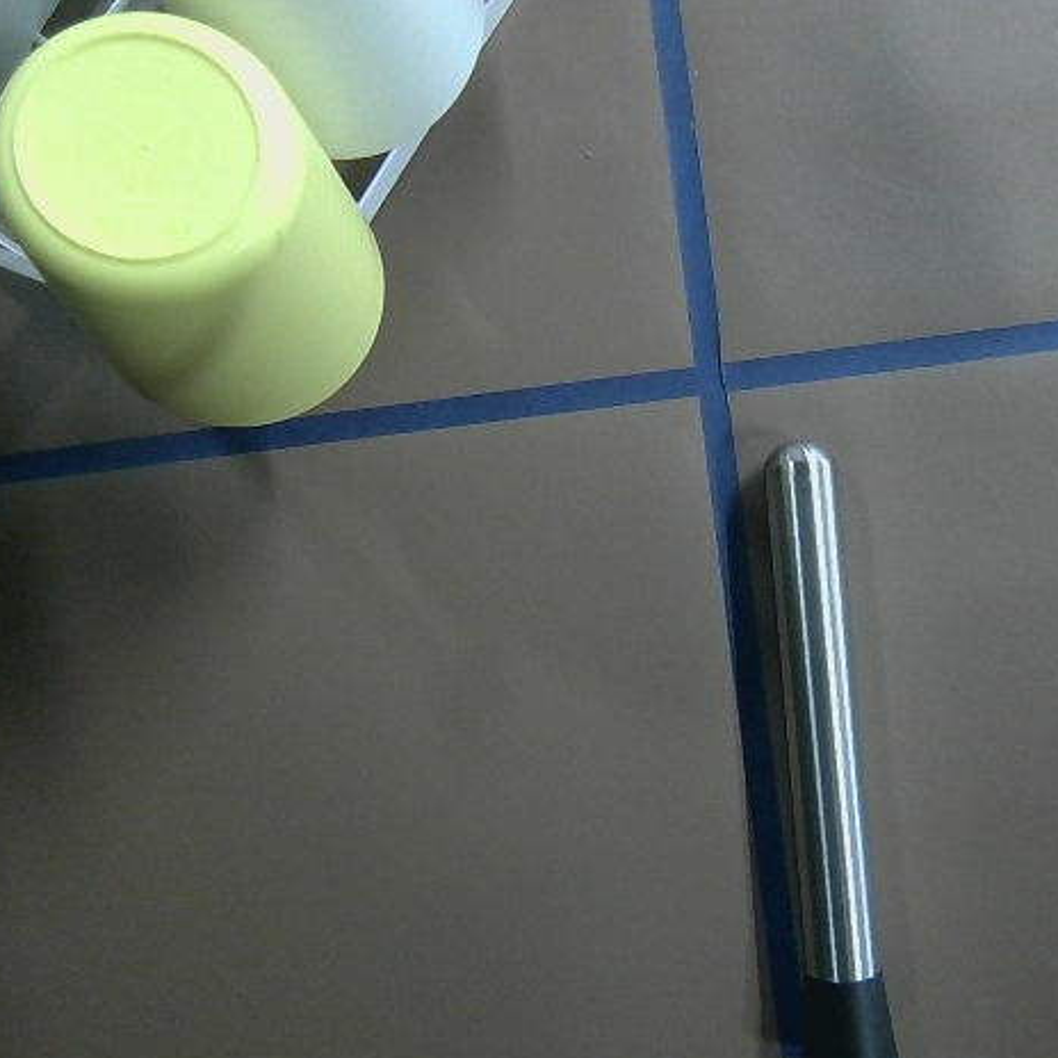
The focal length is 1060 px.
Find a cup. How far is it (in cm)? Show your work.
Position in the image: (167, 190)
Endpoints: (65, 302), (311, 137)
Size in the image = sqrt((311 - 65)**2 + (302 - 137)**2) = 296 px
Real size ~ 5.8 cm
Distance from the camera = focal length * real size / size in the image = 1060 * 5.8 / 296 = 20.8 cm
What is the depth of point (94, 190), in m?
0.195
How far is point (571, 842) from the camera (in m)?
0.357
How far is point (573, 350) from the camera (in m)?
0.352
